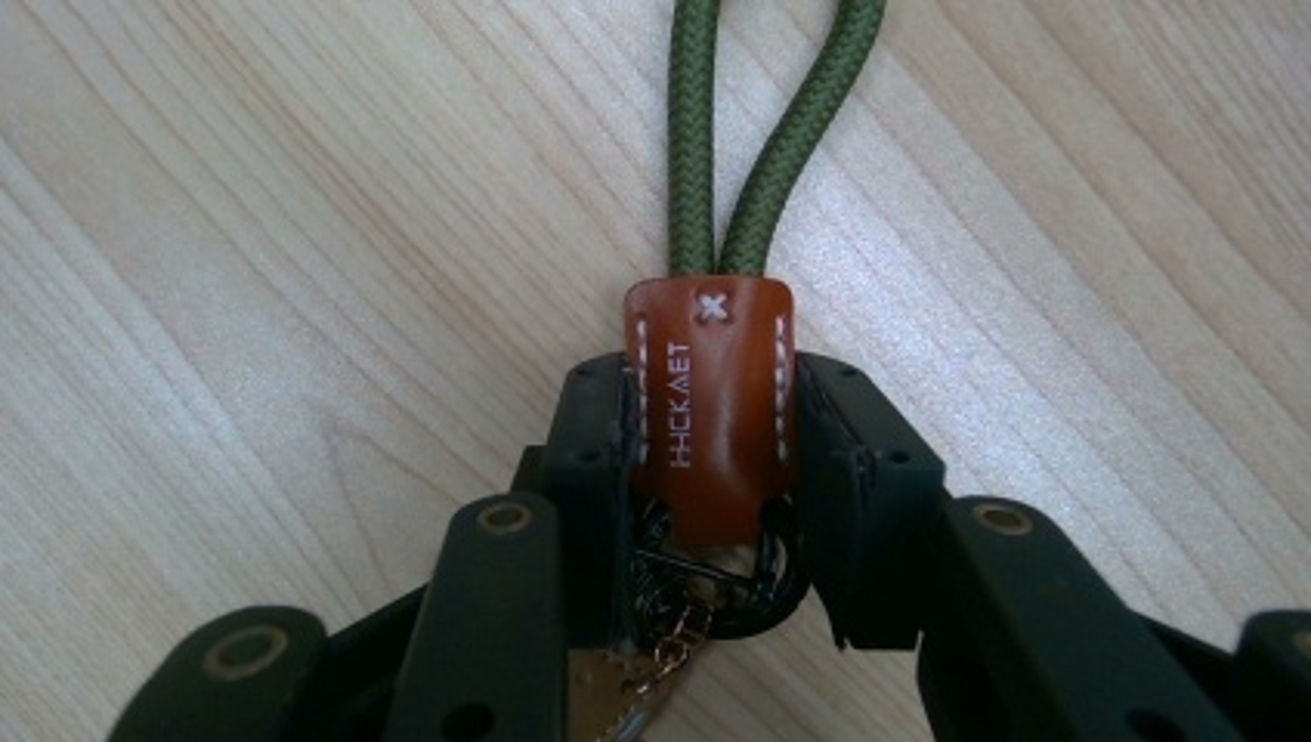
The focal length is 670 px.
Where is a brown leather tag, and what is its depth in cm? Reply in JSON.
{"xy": [706, 323], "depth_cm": 8.2}
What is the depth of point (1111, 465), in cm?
11.0
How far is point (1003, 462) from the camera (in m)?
0.110
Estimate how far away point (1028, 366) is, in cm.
10.9
